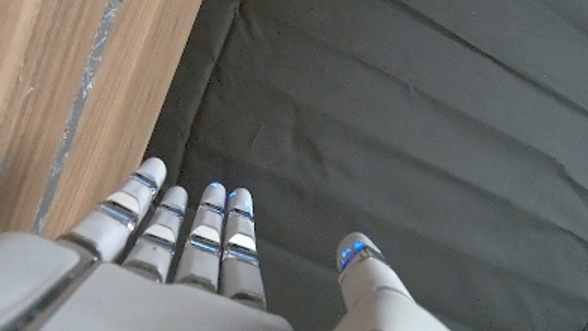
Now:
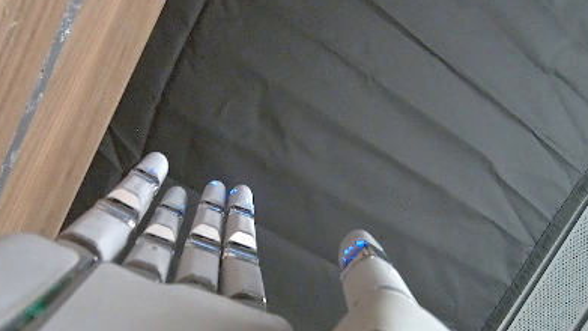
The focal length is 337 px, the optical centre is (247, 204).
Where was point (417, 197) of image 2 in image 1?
[477, 212]
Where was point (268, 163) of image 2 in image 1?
[306, 189]
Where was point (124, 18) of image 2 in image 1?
[148, 61]
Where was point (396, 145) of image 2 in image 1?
[447, 157]
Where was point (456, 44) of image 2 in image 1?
[508, 39]
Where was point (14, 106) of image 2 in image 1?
[38, 172]
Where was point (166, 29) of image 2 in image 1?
[191, 63]
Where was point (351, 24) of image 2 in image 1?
[386, 33]
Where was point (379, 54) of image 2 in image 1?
[420, 61]
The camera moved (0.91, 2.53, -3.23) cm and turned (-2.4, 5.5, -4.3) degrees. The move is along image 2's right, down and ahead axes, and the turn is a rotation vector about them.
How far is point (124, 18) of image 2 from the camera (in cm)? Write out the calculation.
Same point in image 1: (148, 61)
Lens distortion: small, but non-square pixels can throw off triangulation
Estimated depth ≈ 36.8 cm
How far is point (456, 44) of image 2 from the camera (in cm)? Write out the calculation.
Same point in image 1: (508, 39)
Lens distortion: small, but non-square pixels can throw off triangulation
Estimated depth ≈ 56.4 cm
